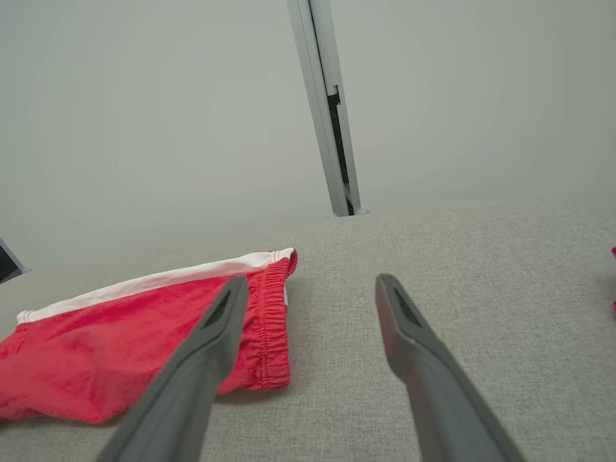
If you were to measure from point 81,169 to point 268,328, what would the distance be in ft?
2.624

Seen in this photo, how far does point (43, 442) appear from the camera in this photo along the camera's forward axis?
0.666 feet

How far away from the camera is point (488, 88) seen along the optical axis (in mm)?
587

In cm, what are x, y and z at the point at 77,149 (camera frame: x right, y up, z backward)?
(-53.8, 19.1, -73.9)

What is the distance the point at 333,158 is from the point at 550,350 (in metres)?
0.562

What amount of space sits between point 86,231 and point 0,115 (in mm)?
317

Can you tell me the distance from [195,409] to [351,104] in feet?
2.132

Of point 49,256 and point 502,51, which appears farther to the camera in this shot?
point 49,256

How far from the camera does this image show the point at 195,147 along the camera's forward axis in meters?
0.706

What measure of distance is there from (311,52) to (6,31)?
62.6cm

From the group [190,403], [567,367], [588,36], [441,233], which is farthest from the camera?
[588,36]

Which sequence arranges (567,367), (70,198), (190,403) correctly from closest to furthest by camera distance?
(190,403) < (567,367) < (70,198)

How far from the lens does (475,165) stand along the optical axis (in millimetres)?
653

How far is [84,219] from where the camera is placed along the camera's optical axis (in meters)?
0.833

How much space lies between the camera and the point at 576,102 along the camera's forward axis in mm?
572

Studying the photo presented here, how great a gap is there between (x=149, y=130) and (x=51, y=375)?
60.1 centimetres

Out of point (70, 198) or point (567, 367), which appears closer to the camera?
point (567, 367)

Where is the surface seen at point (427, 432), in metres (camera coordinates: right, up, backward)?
(0.025, -0.042, -0.063)

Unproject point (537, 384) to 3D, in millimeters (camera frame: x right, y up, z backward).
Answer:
(129, -86, -168)

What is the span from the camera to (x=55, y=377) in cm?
21.7

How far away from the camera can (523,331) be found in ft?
0.657

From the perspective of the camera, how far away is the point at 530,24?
0.535 m

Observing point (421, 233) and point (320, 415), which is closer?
point (320, 415)
